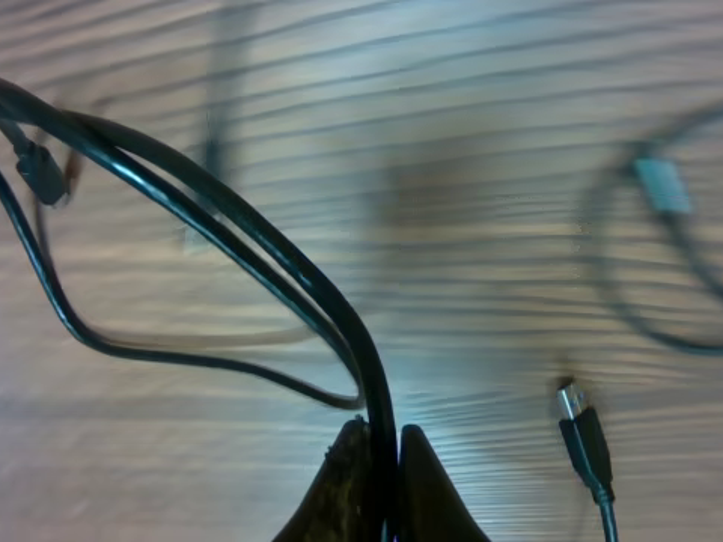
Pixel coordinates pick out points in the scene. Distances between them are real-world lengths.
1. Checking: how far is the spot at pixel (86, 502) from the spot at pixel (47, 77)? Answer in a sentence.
They're about 0.198m apart.
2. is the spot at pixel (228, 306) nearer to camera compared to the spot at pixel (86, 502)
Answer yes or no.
yes
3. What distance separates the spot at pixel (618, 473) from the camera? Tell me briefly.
About 0.208m from the camera.
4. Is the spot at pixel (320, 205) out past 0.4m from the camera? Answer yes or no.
no
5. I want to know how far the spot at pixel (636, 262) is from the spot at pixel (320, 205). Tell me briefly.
Close to 0.123m.
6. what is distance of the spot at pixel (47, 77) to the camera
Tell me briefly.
0.186m from the camera.
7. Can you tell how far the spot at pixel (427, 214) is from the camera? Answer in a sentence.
The camera is 0.184m from the spot at pixel (427, 214).
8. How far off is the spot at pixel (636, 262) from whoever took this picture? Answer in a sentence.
That's 0.179m.
